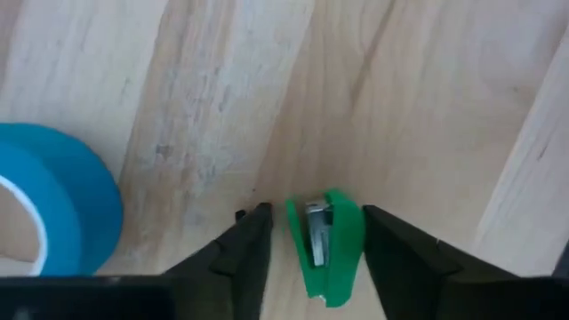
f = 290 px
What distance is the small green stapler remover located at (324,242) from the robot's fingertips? Around 2.2 cm, I'd say.
